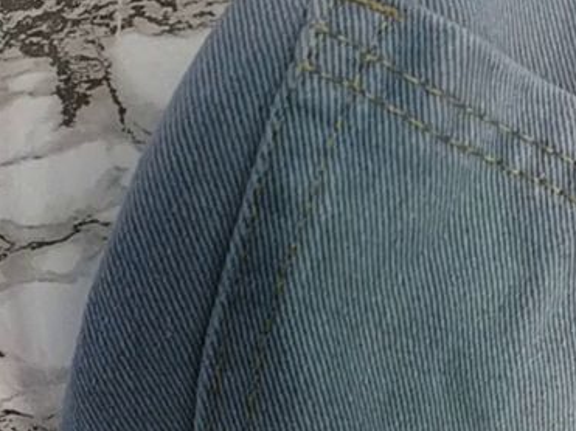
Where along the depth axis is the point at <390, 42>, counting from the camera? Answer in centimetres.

roughly 9.0 centimetres

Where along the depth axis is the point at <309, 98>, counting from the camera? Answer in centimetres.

roughly 9.0 centimetres

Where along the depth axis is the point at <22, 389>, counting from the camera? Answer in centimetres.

roughly 9.1 centimetres

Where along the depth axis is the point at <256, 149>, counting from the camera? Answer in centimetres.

roughly 9.0 centimetres

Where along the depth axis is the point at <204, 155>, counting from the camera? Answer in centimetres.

roughly 9.0 centimetres

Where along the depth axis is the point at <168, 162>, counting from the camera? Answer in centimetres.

roughly 8.9 centimetres

